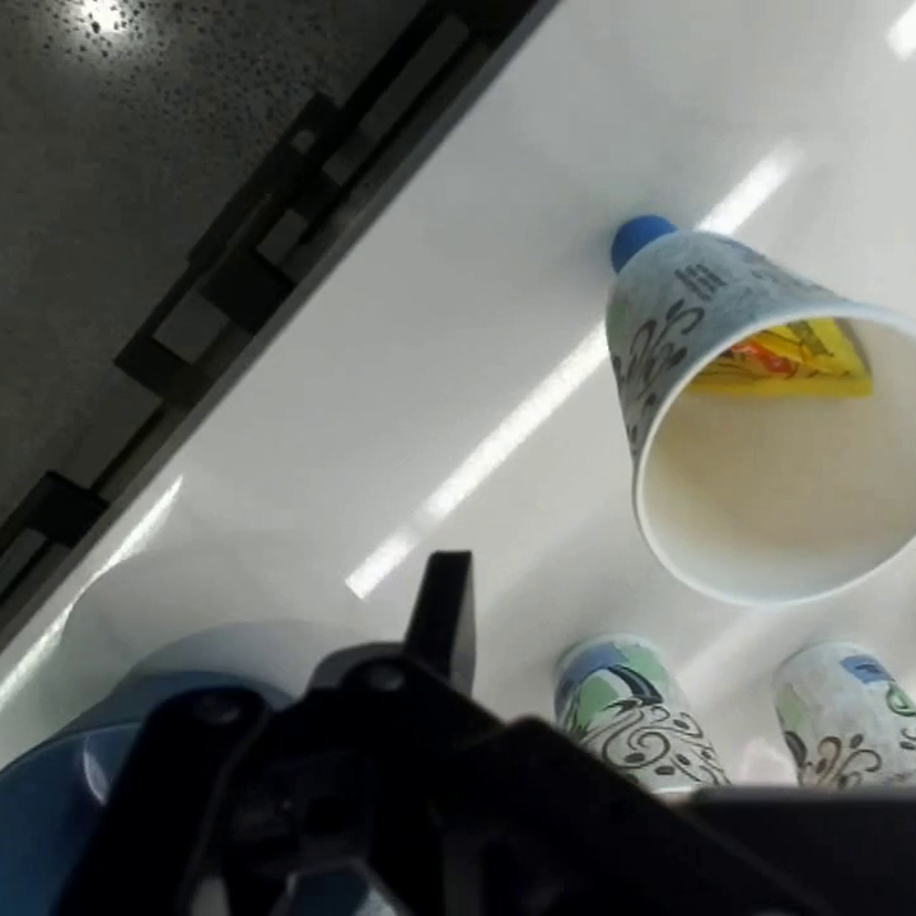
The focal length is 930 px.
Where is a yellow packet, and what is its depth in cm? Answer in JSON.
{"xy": [794, 360], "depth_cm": 28.3}
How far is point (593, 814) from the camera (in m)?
0.085
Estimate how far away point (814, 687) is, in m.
0.481
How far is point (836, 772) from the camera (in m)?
0.439
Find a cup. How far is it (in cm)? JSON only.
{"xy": [788, 485], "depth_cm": 28.5}
